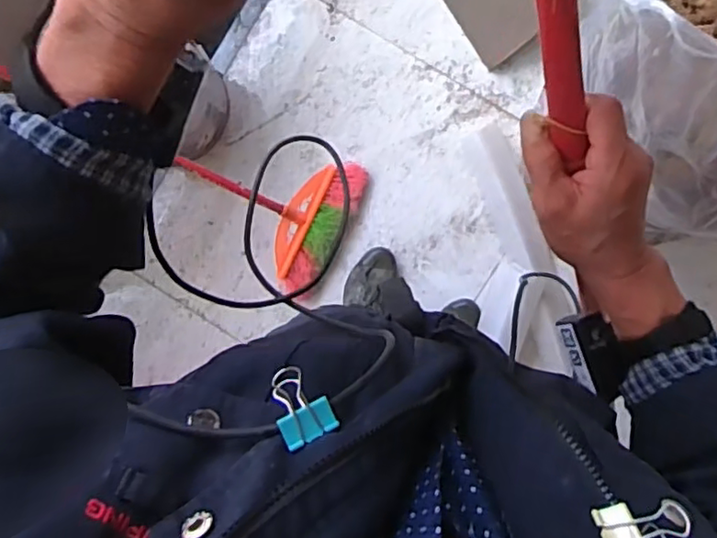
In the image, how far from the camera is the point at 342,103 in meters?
1.41

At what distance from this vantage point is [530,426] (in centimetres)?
31.2

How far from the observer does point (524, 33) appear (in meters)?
1.35

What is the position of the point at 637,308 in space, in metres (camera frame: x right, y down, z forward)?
(0.190, 0.027, 0.425)

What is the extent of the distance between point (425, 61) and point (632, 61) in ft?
2.23

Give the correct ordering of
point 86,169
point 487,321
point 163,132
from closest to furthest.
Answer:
point 86,169
point 163,132
point 487,321

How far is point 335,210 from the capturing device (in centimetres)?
135.9

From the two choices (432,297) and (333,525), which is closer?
(333,525)

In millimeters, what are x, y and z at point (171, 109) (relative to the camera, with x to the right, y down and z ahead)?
(-106, -91, 355)

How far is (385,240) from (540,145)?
998 millimetres

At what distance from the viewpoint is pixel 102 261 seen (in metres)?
0.34

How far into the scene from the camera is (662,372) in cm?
41.8

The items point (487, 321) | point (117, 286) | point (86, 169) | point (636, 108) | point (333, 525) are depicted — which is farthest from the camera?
point (117, 286)

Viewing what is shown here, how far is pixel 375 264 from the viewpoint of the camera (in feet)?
4.55

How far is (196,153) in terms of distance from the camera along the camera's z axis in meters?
1.36

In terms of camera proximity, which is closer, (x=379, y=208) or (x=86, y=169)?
(x=86, y=169)

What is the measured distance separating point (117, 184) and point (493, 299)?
3.535 ft

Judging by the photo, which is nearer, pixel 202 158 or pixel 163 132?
pixel 163 132

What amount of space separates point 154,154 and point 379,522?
23.3 centimetres

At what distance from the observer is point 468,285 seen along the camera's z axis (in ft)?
4.57

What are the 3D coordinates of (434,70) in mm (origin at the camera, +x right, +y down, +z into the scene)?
(169, -442, 1387)

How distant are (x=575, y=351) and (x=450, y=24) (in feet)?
3.57

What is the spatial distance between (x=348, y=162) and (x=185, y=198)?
0.39 m
